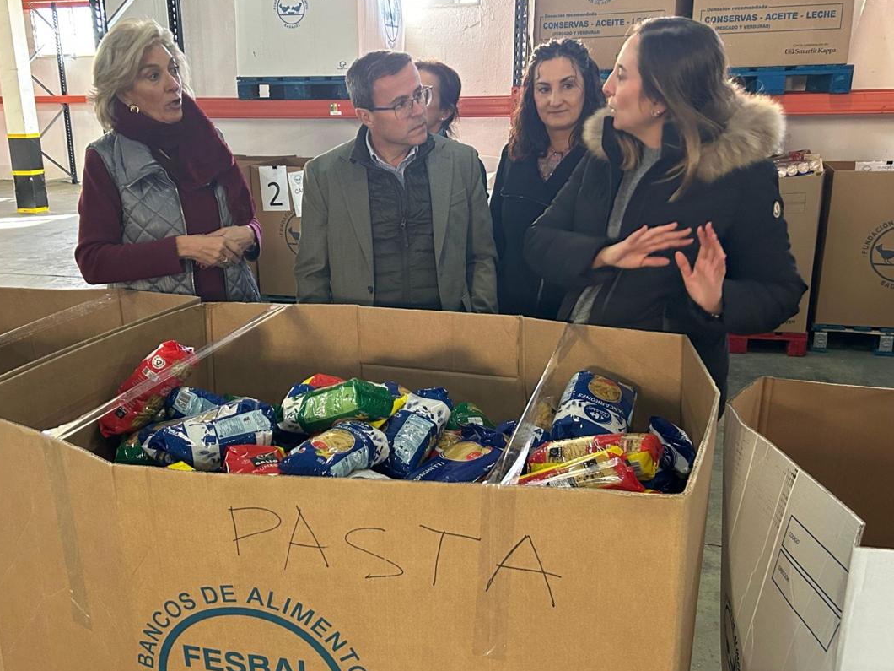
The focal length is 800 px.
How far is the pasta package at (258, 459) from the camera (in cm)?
106.9
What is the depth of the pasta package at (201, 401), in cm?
128.7
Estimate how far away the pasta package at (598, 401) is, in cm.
118.1
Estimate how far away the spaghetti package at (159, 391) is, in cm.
128.4
